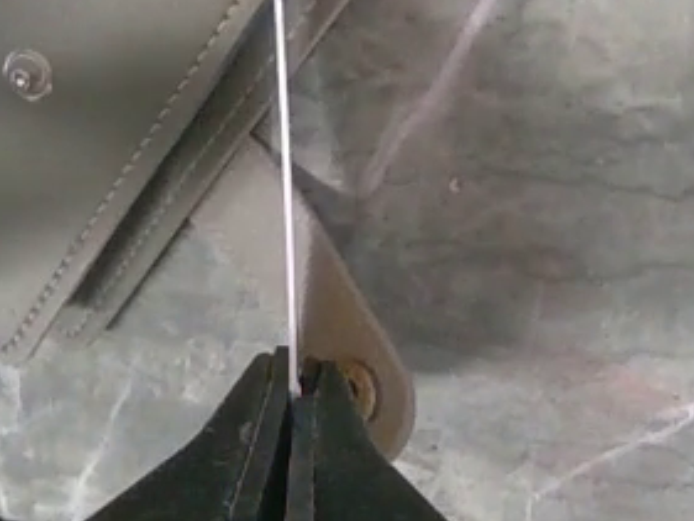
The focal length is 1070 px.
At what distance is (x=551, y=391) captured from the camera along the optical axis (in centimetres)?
18.1

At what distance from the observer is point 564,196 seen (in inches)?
6.56

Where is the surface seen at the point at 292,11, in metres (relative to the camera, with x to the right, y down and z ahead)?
(-0.009, -0.039, 0.166)

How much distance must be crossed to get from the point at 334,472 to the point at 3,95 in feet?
0.356

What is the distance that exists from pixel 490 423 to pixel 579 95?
0.062m

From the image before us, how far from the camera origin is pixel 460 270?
179mm

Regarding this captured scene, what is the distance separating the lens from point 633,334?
0.171 m

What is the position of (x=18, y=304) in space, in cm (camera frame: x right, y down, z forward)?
(-6.0, 0.8, 19.6)

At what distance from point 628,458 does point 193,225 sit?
0.087m

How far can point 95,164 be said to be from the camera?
7.06 inches

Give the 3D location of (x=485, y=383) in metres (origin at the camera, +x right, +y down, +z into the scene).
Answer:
(0.024, 0.021, 0.186)

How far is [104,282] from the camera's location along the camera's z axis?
0.652 ft

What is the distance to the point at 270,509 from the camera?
0.303ft

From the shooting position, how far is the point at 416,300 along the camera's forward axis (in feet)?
0.607

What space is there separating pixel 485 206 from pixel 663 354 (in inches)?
1.44

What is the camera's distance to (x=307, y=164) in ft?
0.599

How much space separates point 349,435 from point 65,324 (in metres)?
0.126
